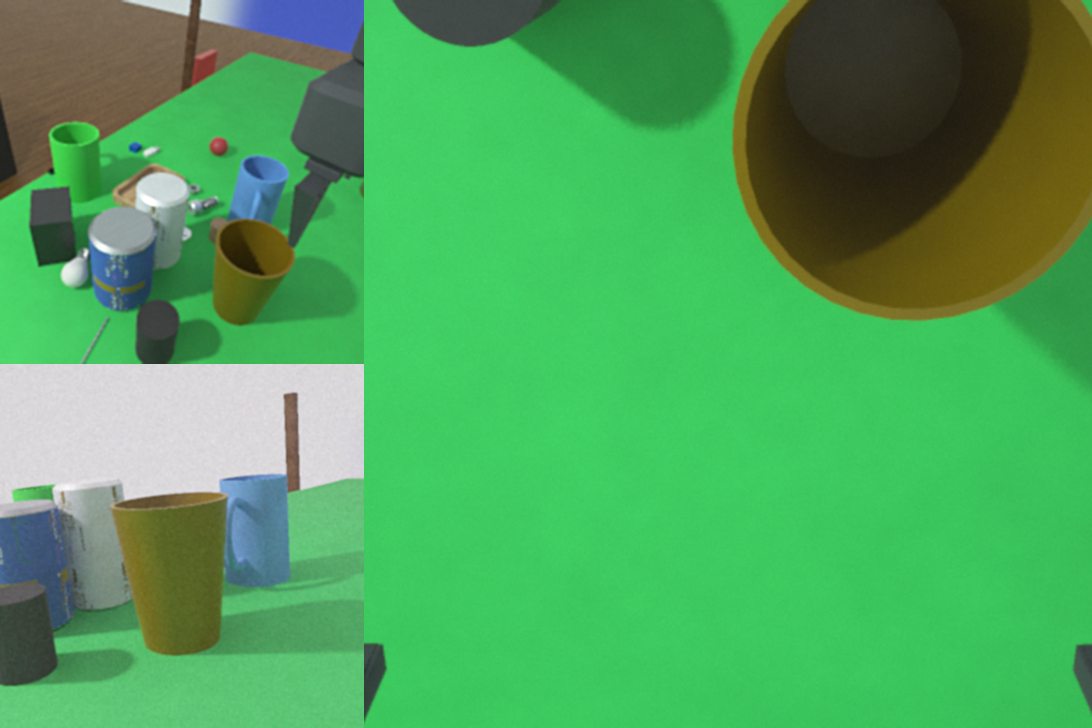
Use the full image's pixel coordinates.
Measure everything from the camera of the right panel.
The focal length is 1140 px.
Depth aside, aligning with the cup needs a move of 6.1 cm to the right and 2.8 cm up.
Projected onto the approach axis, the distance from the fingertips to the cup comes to 21.8 cm.
